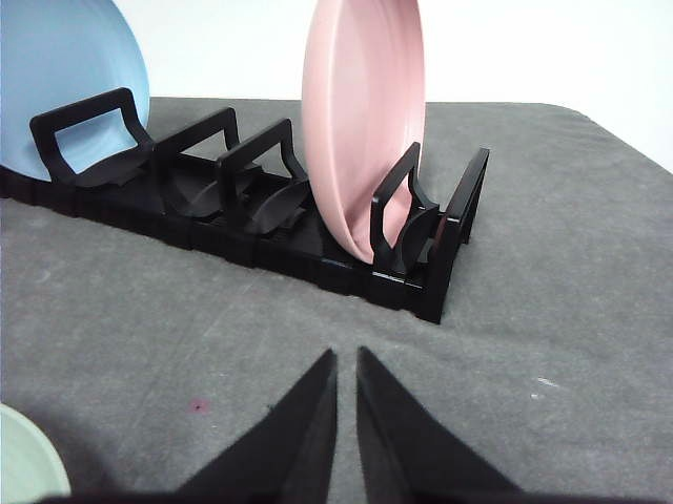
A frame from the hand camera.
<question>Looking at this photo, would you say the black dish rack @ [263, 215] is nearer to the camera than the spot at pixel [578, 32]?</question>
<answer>Yes.</answer>
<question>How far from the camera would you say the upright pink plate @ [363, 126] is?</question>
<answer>35.4 centimetres.</answer>
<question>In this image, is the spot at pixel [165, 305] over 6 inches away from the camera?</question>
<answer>Yes.</answer>
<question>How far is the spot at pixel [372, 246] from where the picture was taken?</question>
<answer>31.2 centimetres.</answer>
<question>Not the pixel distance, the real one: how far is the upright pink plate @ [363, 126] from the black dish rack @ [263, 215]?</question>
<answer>10.2 centimetres.</answer>
